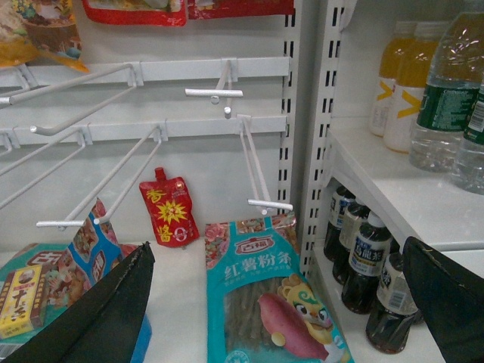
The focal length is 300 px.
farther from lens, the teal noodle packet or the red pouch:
the red pouch
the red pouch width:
93 mm
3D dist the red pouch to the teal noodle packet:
278 mm
